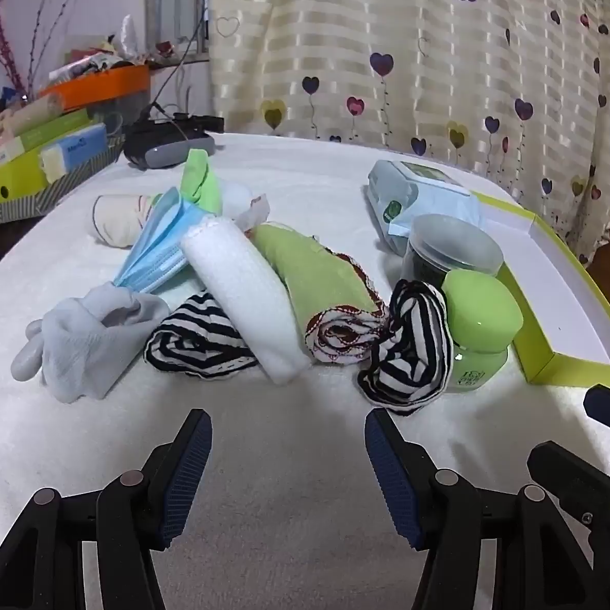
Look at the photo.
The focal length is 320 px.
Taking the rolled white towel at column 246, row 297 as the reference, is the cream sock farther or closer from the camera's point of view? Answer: farther
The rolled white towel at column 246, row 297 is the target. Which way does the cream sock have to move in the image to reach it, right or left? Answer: right
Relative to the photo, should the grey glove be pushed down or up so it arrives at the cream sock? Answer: up
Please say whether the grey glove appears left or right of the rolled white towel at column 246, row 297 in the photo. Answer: left
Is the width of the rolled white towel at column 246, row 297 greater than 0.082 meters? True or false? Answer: false
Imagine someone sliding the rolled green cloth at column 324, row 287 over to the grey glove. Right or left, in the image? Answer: left
